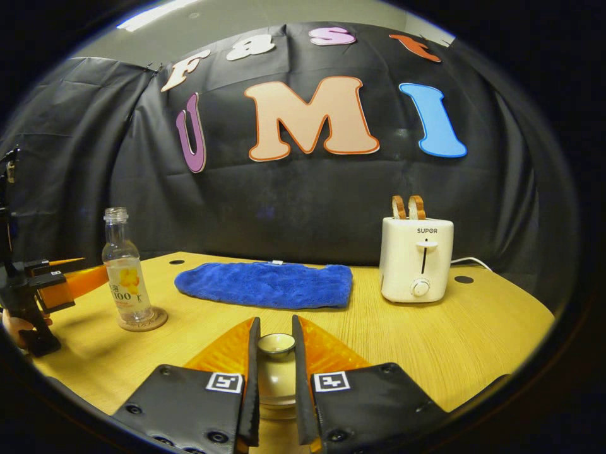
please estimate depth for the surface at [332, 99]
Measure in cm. 53.8 centimeters
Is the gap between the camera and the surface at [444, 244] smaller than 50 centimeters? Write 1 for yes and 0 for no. 1
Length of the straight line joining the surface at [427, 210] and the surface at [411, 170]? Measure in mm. 142 millimeters
